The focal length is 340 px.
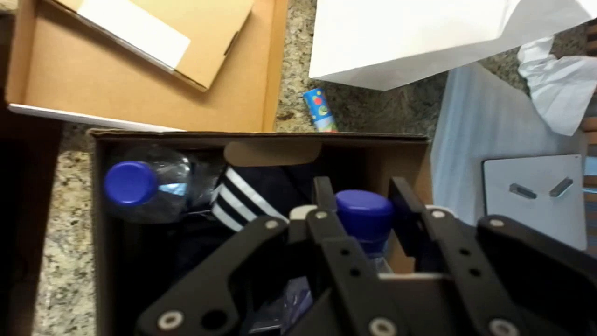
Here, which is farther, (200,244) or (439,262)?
(200,244)

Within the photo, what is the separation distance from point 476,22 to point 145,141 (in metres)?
0.29

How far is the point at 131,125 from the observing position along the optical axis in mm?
464

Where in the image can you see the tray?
(116, 101)

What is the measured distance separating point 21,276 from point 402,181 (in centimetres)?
138.2

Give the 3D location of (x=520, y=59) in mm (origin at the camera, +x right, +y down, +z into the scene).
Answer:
(419, -207, 651)

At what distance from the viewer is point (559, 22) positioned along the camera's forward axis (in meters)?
0.31

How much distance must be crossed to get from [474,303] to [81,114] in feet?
1.55

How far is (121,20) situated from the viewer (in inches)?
17.62

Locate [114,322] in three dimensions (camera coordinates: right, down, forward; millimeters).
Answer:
(-154, 127, 283)

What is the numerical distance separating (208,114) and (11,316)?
1.12 metres

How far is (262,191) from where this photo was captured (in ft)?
1.23

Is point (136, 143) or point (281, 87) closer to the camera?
point (136, 143)

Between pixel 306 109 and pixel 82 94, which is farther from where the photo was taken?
pixel 306 109

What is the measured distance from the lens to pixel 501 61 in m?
0.63

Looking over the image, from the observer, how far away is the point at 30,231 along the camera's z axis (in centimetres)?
111.6

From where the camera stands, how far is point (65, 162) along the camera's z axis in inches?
17.49

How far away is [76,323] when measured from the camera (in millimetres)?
445
